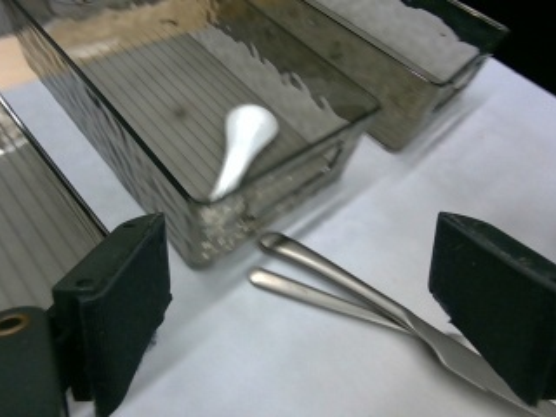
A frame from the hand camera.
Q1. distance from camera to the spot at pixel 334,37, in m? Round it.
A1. approx. 0.32 metres

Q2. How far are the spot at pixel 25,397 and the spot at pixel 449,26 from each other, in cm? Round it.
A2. approx. 46 centimetres

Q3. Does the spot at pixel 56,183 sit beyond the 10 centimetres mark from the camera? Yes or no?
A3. yes

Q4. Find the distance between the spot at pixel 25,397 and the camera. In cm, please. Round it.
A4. approx. 5 centimetres

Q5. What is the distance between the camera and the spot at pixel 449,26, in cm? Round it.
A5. approx. 39 centimetres

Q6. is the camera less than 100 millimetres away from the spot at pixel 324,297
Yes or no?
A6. no

